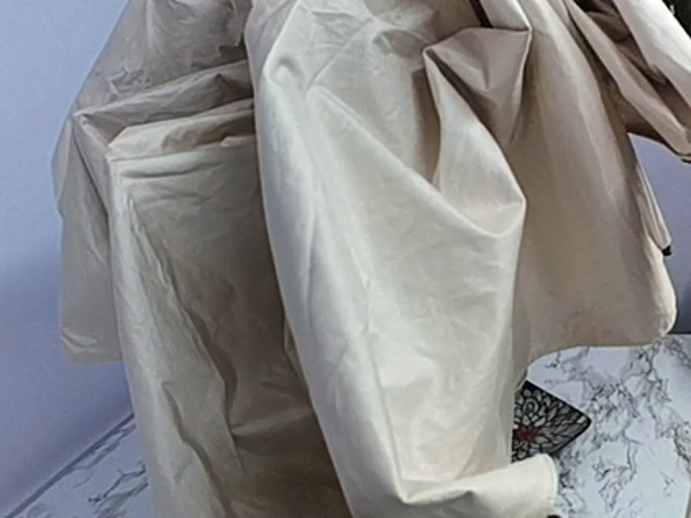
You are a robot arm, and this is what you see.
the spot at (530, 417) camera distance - 21.3 inches
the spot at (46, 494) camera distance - 21.5 inches
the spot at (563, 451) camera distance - 19.3 inches
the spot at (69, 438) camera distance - 24.8 inches
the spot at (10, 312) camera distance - 22.3 inches
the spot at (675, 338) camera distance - 25.0 inches
